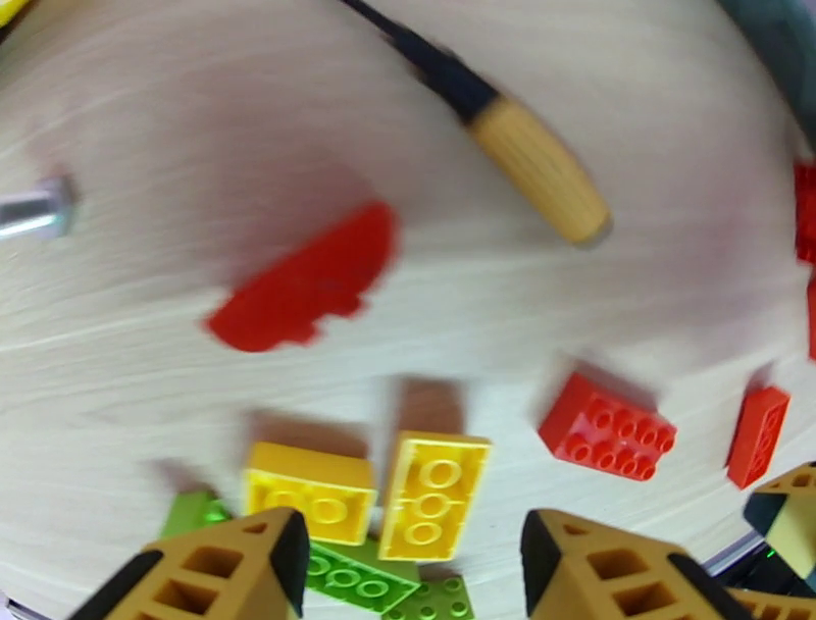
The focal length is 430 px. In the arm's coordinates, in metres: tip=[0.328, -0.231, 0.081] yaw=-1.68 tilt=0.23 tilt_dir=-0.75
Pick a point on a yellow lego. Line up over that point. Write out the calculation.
Yellow lego: at (438, 468)
Spot straight below the gripper: (388, 391)
Gap right in the picture: about 0.017 m
Gap up in the picture: about -0.024 m
Picture right, in the arm's axes = (cos(yaw), sin(yaw)) = (cos(-1.68), sin(-1.68)) = (-0.109, -0.994)
Picture up, in the arm's axes = (-sin(yaw), cos(yaw)) = (0.994, -0.109)
Move = gap right * picture right + gap up * picture up = 0.017 * (-0.109, -0.994) + (-0.024) * (0.994, -0.109) = (-0.026, -0.014) m
Goal = tip + move = (0.328, -0.231) + (-0.026, -0.014) = (0.302, -0.245) m
Length of the move = sqrt((-0.026)^2 + (-0.014)^2) = 0.030 m
Lined up before the move (within 0.02 m)? 0.030 >= 0.02, so no
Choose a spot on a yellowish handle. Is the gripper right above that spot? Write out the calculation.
Yellowish handle: at (516, 141)
Spot straight below the gripper: (388, 391)
Gap right in the picture: about 0.038 m
Gap up in the picture: about 0.089 m
Picture right, in the arm's axes = (cos(yaw), sin(yaw)) = (cos(-1.68), sin(-1.68)) = (-0.109, -0.994)
Picture up, in the arm's axes = (-sin(yaw), cos(yaw)) = (0.994, -0.109)
Move = gap right * picture right + gap up * picture up = 0.038 * (-0.109, -0.994) + 0.089 * (0.994, -0.109) = (0.084, -0.047) m
Goal = tip + move = (0.328, -0.231) + (0.084, -0.047) = (0.412, -0.278) m
Length of the move = sqrt(0.084^2 + (-0.047)^2) = 0.096 m
Lined up (within 0.02 m)? 0.096 >= 0.02, so no
